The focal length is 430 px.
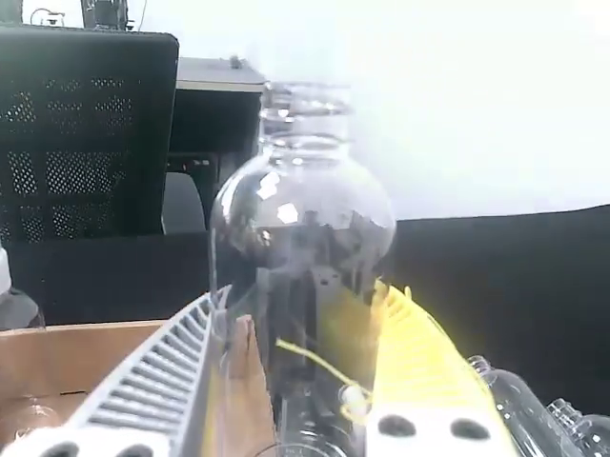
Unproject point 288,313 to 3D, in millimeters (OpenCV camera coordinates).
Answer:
(-1, 19, 93)

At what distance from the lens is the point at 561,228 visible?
0.636 meters

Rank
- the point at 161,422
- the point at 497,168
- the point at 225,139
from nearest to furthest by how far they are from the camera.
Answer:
the point at 161,422, the point at 497,168, the point at 225,139

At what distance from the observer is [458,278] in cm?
47.7

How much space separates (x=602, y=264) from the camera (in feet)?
1.786

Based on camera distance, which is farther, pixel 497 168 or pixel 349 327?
pixel 497 168

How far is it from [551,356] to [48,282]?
44.9 cm

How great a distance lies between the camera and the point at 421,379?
0.089 m

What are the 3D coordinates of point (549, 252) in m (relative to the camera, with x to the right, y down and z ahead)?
(0.328, 0.039, 0.560)

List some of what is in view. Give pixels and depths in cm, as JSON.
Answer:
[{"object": "uncapped bottle", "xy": [303, 219], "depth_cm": 8.8}]

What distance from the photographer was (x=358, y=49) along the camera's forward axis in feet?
3.589

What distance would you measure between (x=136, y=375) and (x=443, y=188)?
3.042 feet

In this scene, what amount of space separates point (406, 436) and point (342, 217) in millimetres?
41

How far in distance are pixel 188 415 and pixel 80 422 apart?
1.8 centimetres

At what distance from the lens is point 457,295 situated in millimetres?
444

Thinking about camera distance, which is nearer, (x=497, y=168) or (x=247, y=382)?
(x=247, y=382)

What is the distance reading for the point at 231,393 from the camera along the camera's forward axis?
10.2 cm

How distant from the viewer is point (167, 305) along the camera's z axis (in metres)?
0.385
